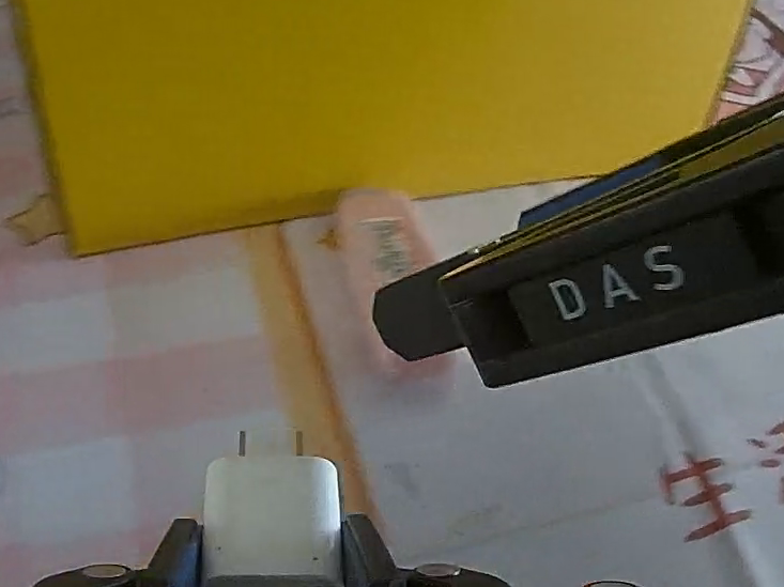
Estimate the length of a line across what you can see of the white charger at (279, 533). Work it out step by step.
Real size ≈ 2.5 cm
Edges: (202, 533), (341, 533)
Apparent size = 341 − 202 = 139 px
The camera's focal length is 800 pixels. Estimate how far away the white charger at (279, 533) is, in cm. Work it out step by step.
Distance from the camera = focal length × real size / apparent size = 800 × 2.5 / 139 = 14.4 cm
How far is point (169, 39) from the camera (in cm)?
19.5
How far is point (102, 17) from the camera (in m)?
0.185
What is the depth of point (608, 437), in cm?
20.4
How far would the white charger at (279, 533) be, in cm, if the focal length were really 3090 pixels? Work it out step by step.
Distance from the camera = focal length × real size / apparent size = 3090 × 2.5 / 139 = 55.6 cm
